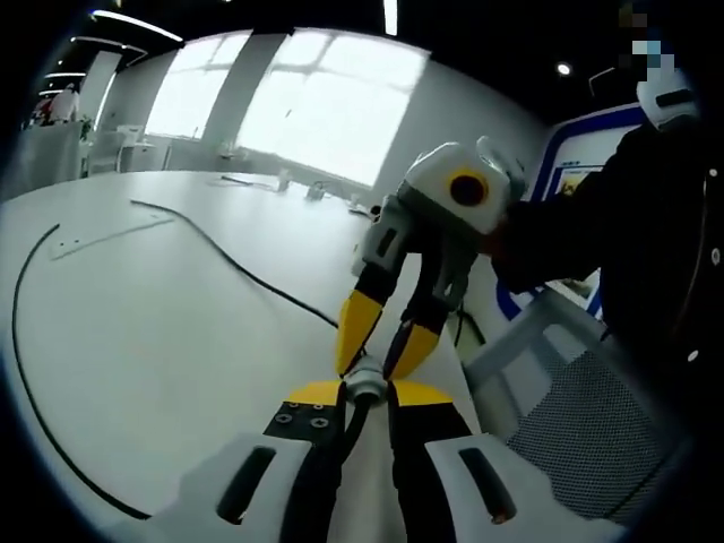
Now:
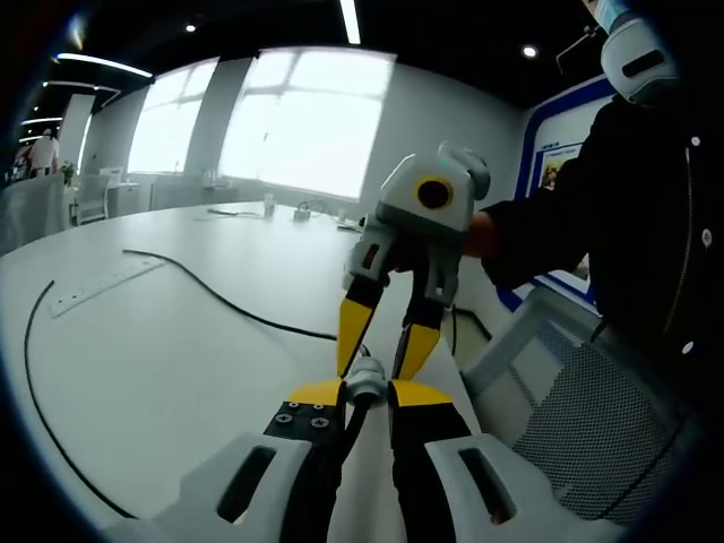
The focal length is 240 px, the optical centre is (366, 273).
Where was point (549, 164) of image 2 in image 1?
[566, 181]
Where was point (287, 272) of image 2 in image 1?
[297, 244]
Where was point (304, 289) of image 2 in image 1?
[313, 263]
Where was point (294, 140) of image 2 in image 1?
[317, 121]
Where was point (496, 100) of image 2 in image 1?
[523, 111]
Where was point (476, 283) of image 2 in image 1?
[480, 286]
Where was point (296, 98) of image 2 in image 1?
[325, 80]
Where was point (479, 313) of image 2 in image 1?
[476, 318]
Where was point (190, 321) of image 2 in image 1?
[194, 278]
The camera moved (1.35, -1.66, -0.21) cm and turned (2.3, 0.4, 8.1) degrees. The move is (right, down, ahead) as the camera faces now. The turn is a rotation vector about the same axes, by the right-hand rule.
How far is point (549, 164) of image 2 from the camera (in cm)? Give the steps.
Same point in image 1: (566, 181)
Lens distortion: too large to triangulate
Estimated depth ≈ 150.6 cm
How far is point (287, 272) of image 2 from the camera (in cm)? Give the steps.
Same point in image 1: (297, 244)
Lens distortion: small
Without the rotation = (297, 244) rotated by (-2.3, -0.4, -8.1) degrees = (293, 264)
Parallax in y = 264 - 272 = -8 px, too small to triangulate
Estimated depth ≈ 51.5 cm
